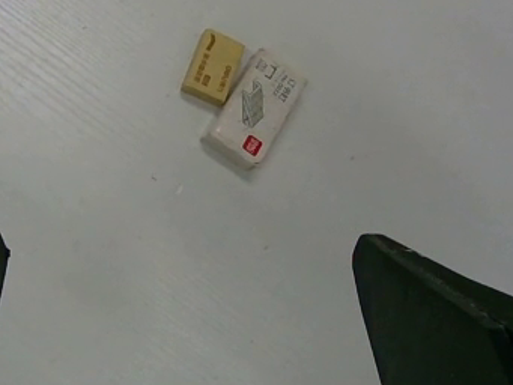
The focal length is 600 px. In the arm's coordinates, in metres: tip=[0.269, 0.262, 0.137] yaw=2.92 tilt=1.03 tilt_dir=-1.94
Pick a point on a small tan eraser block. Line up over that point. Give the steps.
Small tan eraser block: at (215, 60)
Spot straight below the gripper: (109, 251)
Offset right in the picture ≈ 0.049 m
Offset up in the picture ≈ 0.093 m
Picture right, in the arm's axes = (cos(yaw), sin(yaw)) = (cos(2.92), sin(2.92)) = (-0.976, 0.220)
Picture up, in the arm's axes = (-sin(yaw), cos(yaw)) = (-0.220, -0.976)
Move = offset right × picture right + offset up × picture up = 0.049 × (-0.976, 0.220) + 0.093 × (-0.220, -0.976) = (-0.068, -0.080) m
Goal = tip + move = (0.269, 0.262) + (-0.068, -0.080) = (0.201, 0.182) m
Length of the move = √((-0.068)² + (-0.080)²) = 0.105 m
Lined up already (within 0.02 m)? 0.105 ≥ 0.02, so no
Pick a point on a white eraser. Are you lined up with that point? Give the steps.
White eraser: at (265, 93)
Spot straight below the gripper: (109, 251)
Offset right in the picture ≈ 0.074 m
Offset up in the picture ≈ 0.077 m
Picture right, in the arm's axes = (cos(yaw), sin(yaw)) = (cos(2.92), sin(2.92)) = (-0.976, 0.220)
Picture up, in the arm's axes = (-sin(yaw), cos(yaw)) = (-0.220, -0.976)
Move = offset right × picture right + offset up × picture up = 0.074 × (-0.976, 0.220) + 0.077 × (-0.220, -0.976) = (-0.089, -0.059) m
Goal = tip + move = (0.269, 0.262) + (-0.089, -0.059) = (0.180, 0.203) m
Length of the move = √((-0.089)² + (-0.059)²) = 0.107 m
Lined up (within 0.02 m)? 0.107 ≥ 0.02, so no
